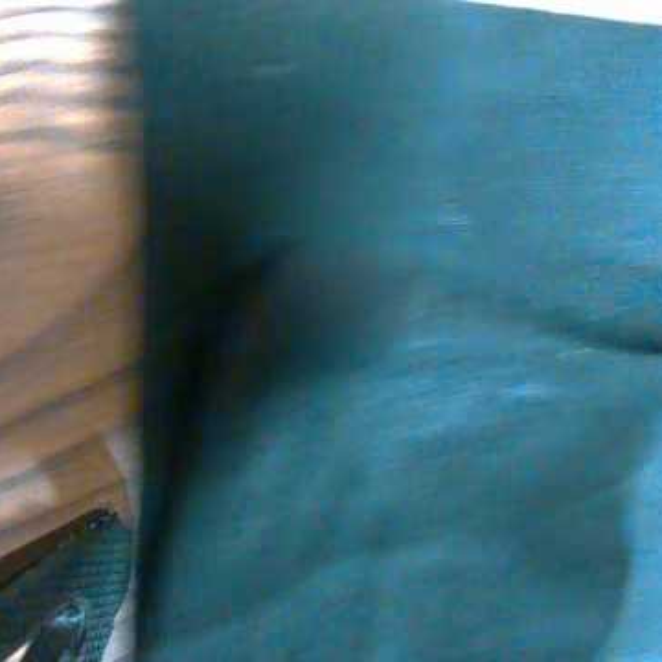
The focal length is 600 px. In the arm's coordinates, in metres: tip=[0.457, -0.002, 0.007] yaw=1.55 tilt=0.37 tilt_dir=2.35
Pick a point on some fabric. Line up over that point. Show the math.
Fabric: pixel (635, 278)
Going straight down, the gripper lands at: (382, 499)
Gap right in the image ≈ 0.049 m
Gap up in the image ≈ 0.040 m
Image right, in the arm's axes = (cos(yaw), sin(yaw)) = (cos(1.55), sin(1.55)) = (0.021, 1.000)
Image up, in the arm's axes = (-sin(yaw), cos(yaw)) = (-1.000, 0.021)
Move = gap right * image right + gap up * image up = 0.049 * (0.021, 1.000) + 0.040 * (-1.000, 0.021) = (-0.039, 0.050) m
Goal = tip + move = (0.457, -0.002) + (-0.039, 0.050) = (0.418, 0.048) m
Length of the move = sqrt((-0.039)^2 + 0.050^2) = 0.063 m
Already lined up (within 0.02 m)? 0.063 >= 0.02, so no
